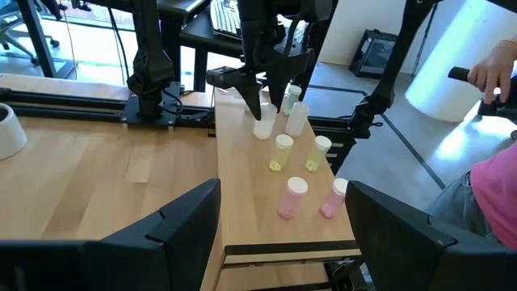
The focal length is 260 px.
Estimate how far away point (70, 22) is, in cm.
268.4
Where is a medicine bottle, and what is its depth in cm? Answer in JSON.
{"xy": [284, 142], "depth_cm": 38.9}
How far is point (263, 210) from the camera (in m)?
0.366
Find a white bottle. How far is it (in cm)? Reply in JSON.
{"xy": [295, 90], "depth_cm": 53.3}
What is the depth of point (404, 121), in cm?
286.3
